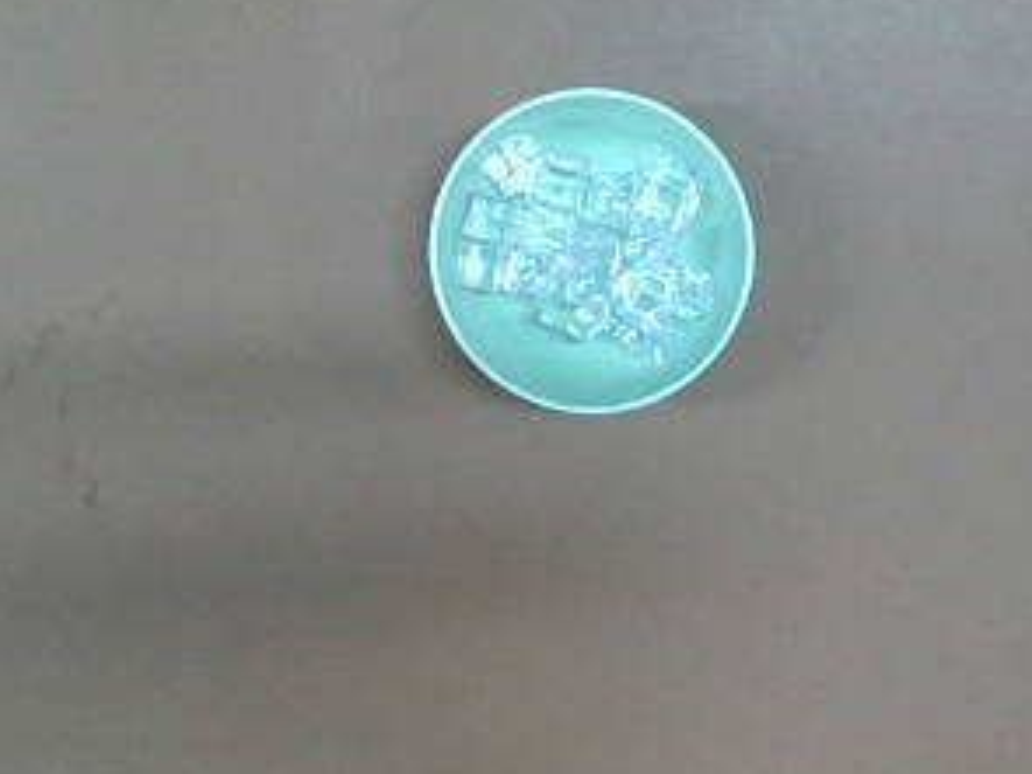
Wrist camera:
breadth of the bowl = 13.7 cm
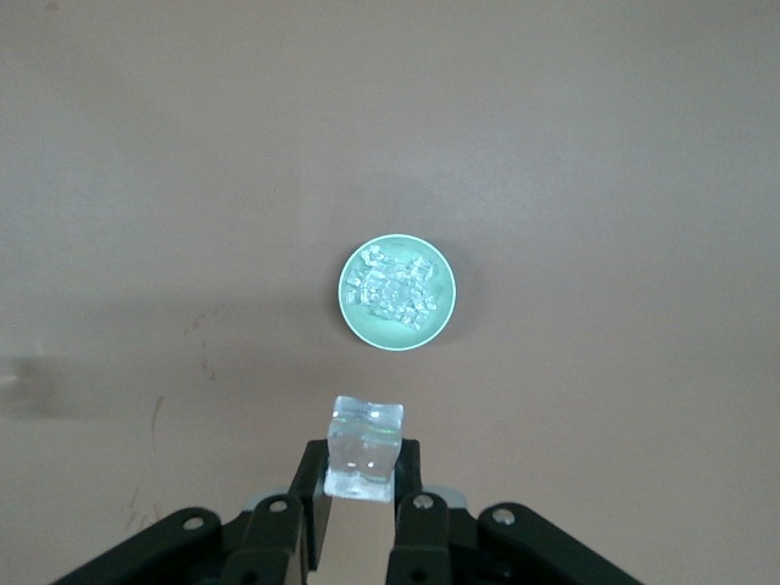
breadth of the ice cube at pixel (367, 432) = 2.2 cm
